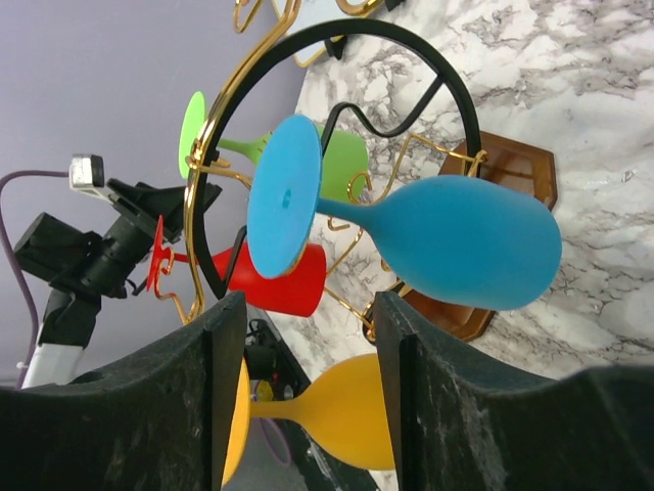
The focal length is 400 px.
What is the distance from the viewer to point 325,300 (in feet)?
2.081

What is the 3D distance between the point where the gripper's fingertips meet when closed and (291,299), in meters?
0.268

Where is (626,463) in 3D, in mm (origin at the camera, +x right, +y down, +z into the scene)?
(24, 18, 33)

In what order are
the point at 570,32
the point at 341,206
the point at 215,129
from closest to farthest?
the point at 341,206 < the point at 215,129 < the point at 570,32

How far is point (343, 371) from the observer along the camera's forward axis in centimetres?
26.9

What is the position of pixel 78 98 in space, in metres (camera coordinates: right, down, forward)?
(-0.435, -0.258, 0.690)

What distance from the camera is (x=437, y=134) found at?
1.586ft

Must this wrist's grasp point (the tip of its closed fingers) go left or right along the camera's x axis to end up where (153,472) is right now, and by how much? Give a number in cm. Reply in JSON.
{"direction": "left", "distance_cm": 2.4}

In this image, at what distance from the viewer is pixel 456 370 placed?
0.245ft

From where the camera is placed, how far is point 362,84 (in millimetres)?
633

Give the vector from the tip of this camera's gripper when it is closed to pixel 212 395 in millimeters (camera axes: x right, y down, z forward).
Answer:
(-23, 19, -48)

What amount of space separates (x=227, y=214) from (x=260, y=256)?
736 mm

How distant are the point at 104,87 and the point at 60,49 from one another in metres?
0.079

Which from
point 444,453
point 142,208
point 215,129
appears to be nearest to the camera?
point 444,453

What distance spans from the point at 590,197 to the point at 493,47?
0.207 metres

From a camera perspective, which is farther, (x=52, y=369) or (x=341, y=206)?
(x=52, y=369)

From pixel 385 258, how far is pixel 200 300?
0.146 meters

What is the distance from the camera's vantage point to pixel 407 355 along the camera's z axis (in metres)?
0.096

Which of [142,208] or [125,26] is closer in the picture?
[142,208]

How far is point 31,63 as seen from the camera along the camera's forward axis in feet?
2.113

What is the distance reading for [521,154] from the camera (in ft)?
1.226

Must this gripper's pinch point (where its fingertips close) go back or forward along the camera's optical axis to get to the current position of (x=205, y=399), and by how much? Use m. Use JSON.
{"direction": "back", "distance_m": 0.053}

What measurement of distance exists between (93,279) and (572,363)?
0.542 m

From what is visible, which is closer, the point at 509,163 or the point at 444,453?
the point at 444,453

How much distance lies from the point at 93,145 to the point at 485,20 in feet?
2.203

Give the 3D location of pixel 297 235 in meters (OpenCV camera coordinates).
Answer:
(-0.013, -0.005, 0.167)

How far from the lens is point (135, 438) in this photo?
6.1cm
